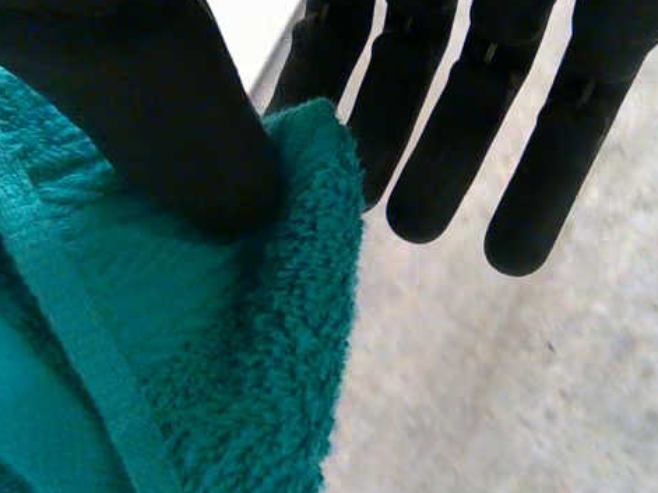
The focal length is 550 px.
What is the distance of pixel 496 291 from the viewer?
0.696 meters

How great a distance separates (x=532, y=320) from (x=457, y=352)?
0.102 meters

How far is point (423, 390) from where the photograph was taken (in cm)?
69.9

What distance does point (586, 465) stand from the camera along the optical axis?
58.8 cm

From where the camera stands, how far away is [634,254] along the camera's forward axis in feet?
2.073

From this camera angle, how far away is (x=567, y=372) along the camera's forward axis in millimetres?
627

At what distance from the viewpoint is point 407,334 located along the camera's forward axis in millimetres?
734

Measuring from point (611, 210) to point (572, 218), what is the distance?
46mm

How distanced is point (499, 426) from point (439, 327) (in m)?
0.143

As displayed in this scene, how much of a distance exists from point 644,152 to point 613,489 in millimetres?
396

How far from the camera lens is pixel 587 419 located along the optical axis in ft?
1.974

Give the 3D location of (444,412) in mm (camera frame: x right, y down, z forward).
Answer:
(145, 207, 677)

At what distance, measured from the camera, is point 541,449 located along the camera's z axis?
0.614m

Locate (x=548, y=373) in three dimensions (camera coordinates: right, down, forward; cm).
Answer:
(25.9, 15.0, 63.6)

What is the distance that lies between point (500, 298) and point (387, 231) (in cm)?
19.2

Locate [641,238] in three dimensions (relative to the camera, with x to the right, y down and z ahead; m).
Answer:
(0.369, -0.010, 0.634)

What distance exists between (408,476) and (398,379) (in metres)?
0.121

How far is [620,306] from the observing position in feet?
2.042
